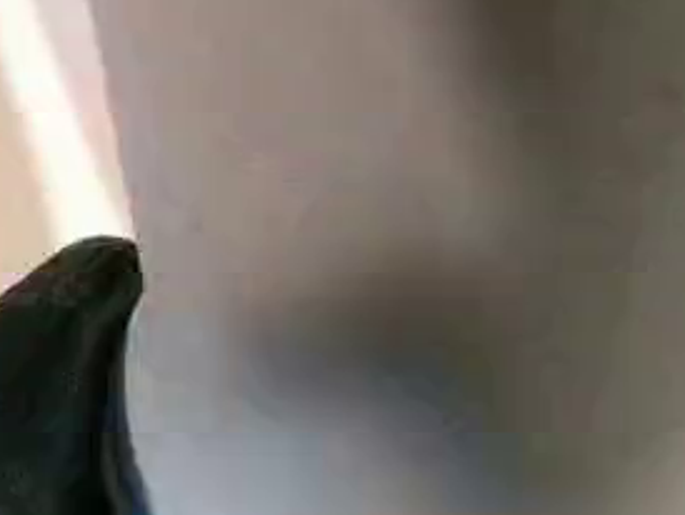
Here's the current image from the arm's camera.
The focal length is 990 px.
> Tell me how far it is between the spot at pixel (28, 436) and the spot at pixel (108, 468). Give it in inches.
0.4 inches
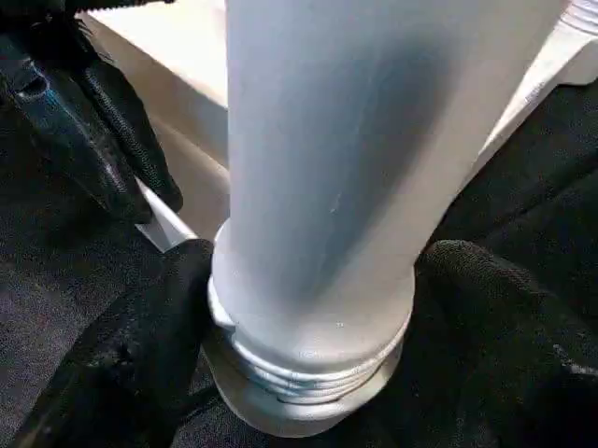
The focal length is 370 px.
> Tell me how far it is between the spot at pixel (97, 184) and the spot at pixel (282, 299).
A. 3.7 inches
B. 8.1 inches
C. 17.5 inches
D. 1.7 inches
A
